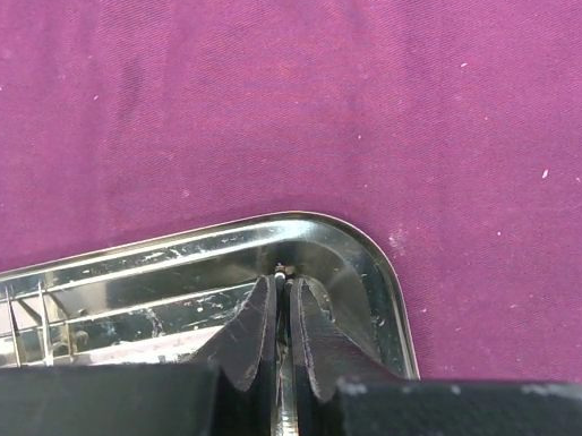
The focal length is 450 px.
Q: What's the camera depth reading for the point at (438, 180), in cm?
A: 14.7cm
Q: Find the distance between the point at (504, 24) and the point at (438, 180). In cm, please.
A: 5.4cm
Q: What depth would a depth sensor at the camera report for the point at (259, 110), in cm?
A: 15.0cm
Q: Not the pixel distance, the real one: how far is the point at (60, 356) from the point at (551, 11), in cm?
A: 20.2cm
